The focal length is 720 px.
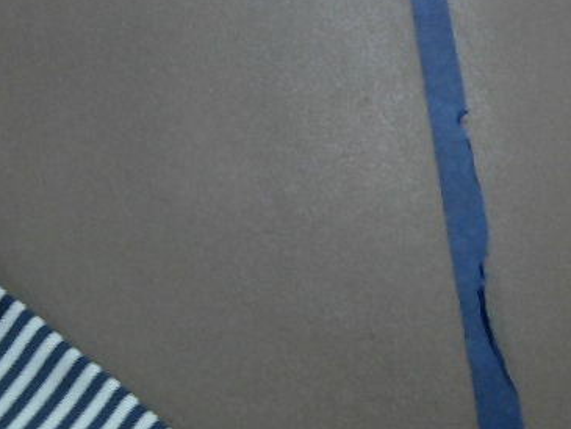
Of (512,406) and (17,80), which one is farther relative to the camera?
(17,80)

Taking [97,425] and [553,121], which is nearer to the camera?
[97,425]

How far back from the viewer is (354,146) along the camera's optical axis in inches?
7.57

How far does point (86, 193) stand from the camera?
191 mm

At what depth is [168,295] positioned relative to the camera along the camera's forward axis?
182mm

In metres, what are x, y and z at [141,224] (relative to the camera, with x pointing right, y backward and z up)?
(-0.038, -0.188, -0.003)

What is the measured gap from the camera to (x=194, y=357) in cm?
17.7

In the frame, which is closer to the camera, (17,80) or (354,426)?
(354,426)

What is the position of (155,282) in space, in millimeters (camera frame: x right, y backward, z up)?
(-33, -183, -17)

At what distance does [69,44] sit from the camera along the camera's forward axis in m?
0.205

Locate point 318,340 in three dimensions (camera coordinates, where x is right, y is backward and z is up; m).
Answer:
(0.008, -0.178, -0.031)

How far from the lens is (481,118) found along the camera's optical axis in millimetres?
193

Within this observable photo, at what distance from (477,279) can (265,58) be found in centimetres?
8.2

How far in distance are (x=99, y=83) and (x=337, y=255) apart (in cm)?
8.2

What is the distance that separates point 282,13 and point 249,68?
0.063ft

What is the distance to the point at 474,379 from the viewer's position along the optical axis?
0.173 metres

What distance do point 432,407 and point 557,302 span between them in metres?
0.040

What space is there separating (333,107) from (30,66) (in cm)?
8.7

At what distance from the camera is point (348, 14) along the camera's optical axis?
0.204 m

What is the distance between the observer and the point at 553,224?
0.184m

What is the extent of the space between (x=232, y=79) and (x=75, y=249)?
63 millimetres
